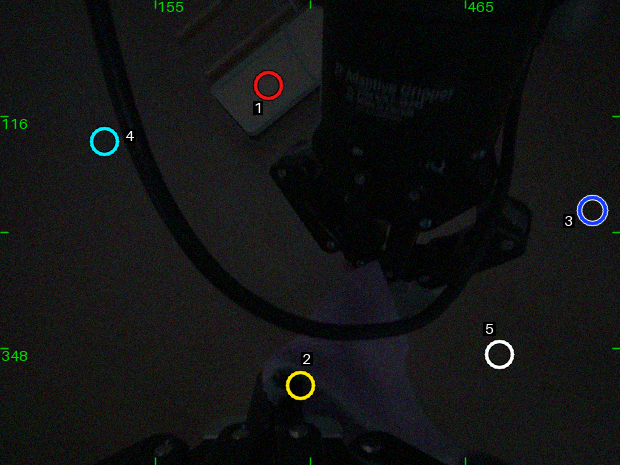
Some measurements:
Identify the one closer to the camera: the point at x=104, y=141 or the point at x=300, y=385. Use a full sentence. In the depth comparison of the point at x=104, y=141 and the point at x=300, y=385, the closer one is the point at x=300, y=385.
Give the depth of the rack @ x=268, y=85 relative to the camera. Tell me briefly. The camera is separated from the rack @ x=268, y=85 by 56.8 centimeters.
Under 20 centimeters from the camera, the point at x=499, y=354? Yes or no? no
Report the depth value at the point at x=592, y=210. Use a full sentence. As far as I can tell, the point at x=592, y=210 is 42.0 centimeters from the camera.
